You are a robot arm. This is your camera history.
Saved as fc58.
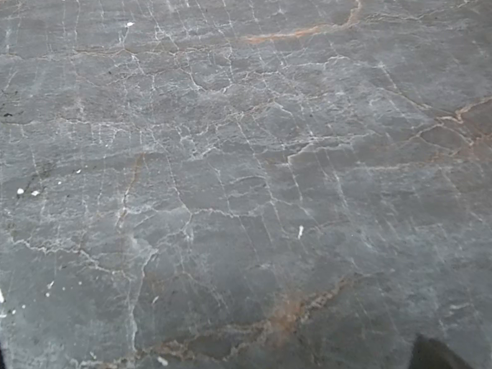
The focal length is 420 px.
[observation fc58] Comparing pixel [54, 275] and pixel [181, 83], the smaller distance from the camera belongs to pixel [54, 275].
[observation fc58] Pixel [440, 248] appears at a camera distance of 20.2 centimetres.
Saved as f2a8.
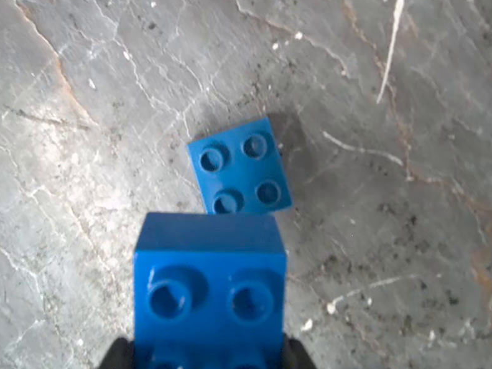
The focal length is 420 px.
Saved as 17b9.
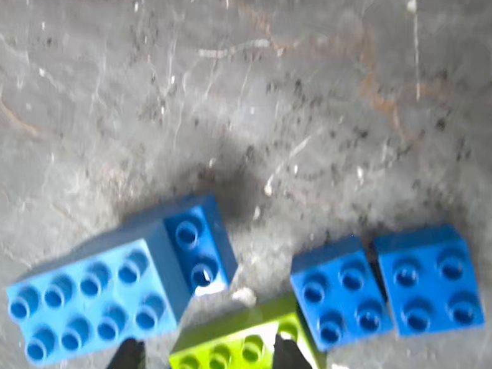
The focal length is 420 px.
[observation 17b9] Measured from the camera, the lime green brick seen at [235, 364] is 19.5 centimetres away.
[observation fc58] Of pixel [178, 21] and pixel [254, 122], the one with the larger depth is pixel [178, 21].
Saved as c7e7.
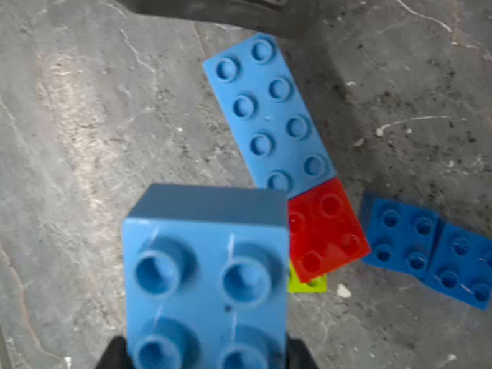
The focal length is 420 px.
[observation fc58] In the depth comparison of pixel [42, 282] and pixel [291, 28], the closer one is pixel [42, 282].
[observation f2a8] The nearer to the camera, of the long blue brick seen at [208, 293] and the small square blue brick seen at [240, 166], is the long blue brick.
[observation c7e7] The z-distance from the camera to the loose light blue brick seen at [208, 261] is 8.4 centimetres.
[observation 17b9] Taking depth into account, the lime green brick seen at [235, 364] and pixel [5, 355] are 14.1 centimetres apart.
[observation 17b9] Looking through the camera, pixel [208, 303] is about 21.3 centimetres away.
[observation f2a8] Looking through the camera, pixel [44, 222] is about 17.8 centimetres away.
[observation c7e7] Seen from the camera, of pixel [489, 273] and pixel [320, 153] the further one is pixel [489, 273].
